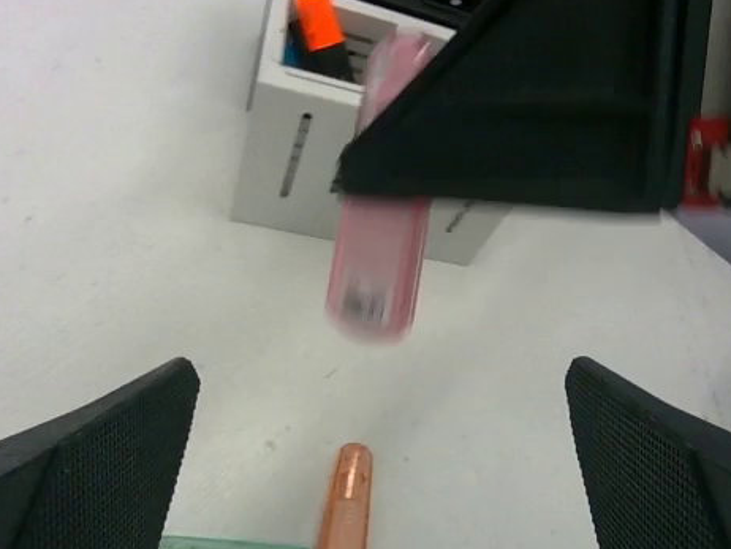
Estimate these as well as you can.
* **depth reading for the white container at (290, 154):** 0.398 m
* **less depth (the point at (60, 389) vs the point at (407, 299)):** the point at (407, 299)
* **depth of the point at (253, 367):** 0.393 m
* **depth of the point at (380, 478):** 0.373 m
* **true distance the white container at (290, 154) to the point at (253, 367):** 0.137 m
* **the point at (616, 494) distance from lens:** 0.114 m
* **the point at (37, 293) camera range:** 0.380 m
* **the point at (5, 334) camera range:** 0.360 m
